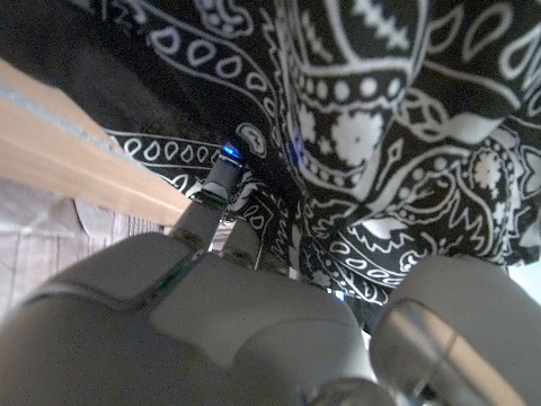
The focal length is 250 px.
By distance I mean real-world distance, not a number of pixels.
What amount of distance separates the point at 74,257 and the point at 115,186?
0.202 metres

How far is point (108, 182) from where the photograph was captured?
38.8cm

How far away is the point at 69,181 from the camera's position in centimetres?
41.0

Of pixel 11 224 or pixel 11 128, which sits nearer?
pixel 11 128

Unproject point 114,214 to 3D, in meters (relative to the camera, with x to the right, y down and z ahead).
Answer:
(-0.336, 0.026, 0.604)

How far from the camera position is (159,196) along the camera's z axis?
0.423m

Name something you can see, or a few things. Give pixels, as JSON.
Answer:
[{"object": "bandana", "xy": [391, 147]}]

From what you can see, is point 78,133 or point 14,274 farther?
point 14,274

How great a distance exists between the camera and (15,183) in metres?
0.449

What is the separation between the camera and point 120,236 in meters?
0.612

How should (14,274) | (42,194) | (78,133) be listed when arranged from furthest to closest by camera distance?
1. (42,194)
2. (14,274)
3. (78,133)

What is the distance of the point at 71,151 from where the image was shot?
0.298 m

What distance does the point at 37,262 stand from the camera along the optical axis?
0.457 m

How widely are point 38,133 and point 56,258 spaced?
0.300m

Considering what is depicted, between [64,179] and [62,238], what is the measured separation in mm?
146

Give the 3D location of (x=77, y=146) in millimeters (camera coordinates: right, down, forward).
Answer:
(-191, -52, 284)

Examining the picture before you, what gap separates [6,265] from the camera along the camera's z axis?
0.424m

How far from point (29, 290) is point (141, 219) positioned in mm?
229
